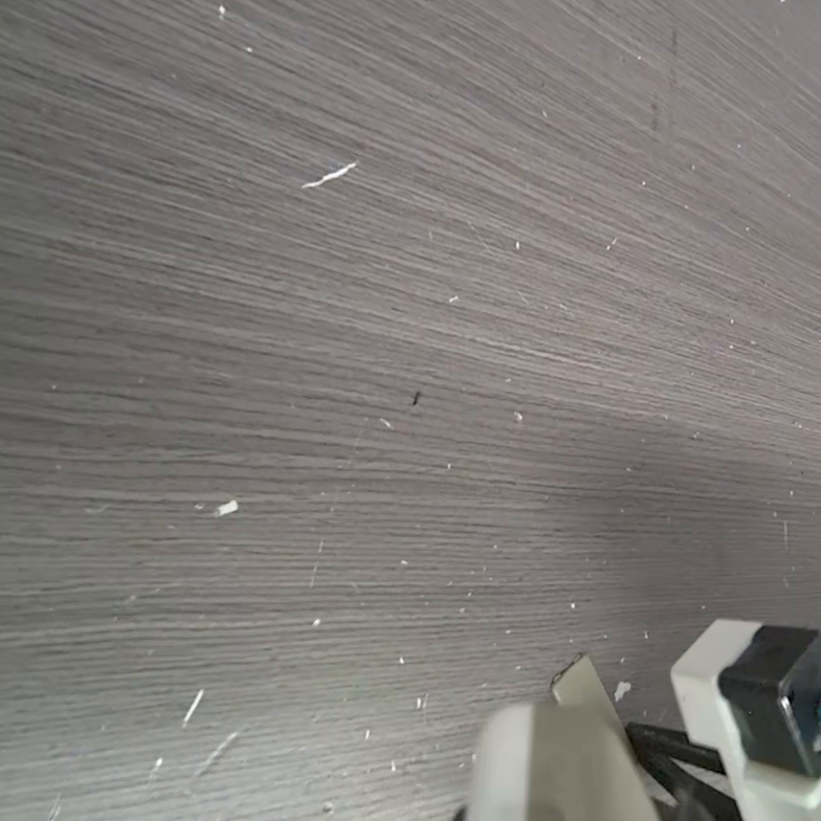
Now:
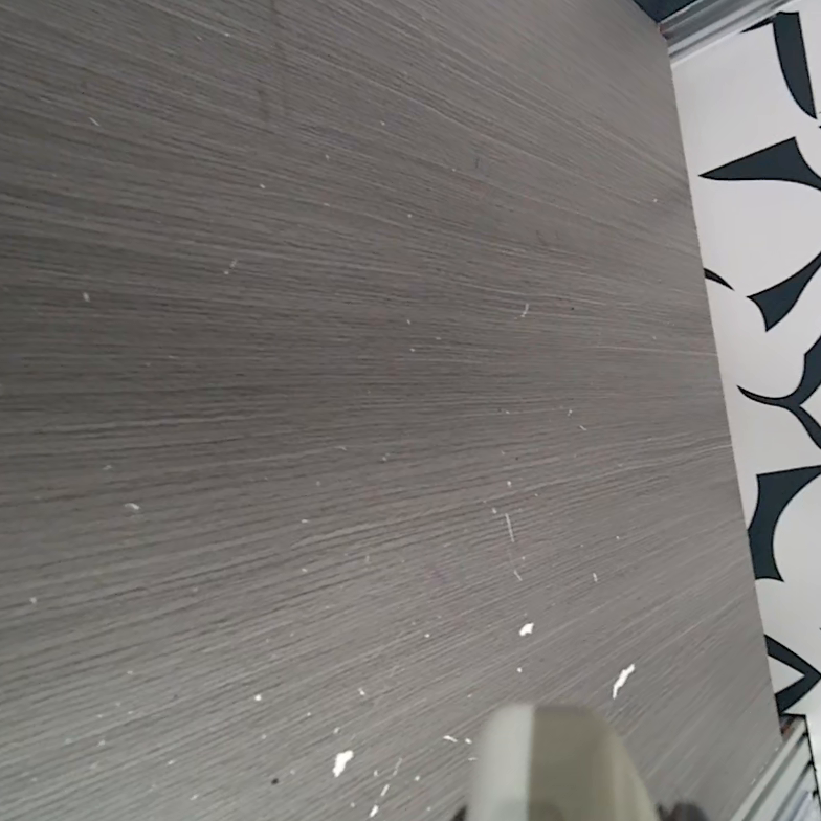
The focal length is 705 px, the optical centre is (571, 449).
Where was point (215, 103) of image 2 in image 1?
[622, 110]
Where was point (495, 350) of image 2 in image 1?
[800, 366]
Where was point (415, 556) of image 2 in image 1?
[705, 532]
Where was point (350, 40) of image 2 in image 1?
[726, 71]
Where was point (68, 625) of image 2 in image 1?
[464, 494]
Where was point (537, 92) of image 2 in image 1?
out of view
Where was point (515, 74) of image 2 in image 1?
out of view
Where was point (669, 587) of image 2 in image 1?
out of view
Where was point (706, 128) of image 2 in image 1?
out of view
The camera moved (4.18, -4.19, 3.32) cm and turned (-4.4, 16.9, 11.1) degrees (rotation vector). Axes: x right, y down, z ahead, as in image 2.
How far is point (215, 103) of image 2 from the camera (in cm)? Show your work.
Match in image 1: (622, 110)
Lens distortion: small, but non-square pixels can throw off triangulation
Estimated depth ≈ 29.8 cm
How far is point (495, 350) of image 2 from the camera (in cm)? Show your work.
Match in image 1: (800, 366)
Lens distortion: small
With the camera's turn undone = (800, 366) rotated by (4.4, -16.9, -11.1) degrees = (563, 294)
Disparity in x = 563 - 495 = 68 px
Pixels from centre = 563 - 571 = -8 px
Depth = (focal length · move right - pixels from centre · move ahead) / disparity = (705 · 4.18 - (-8) · 3.32) / 68 = (2946.9 - (-26.56)) / 68 = 2973.46 / 68 = 43.7 cm
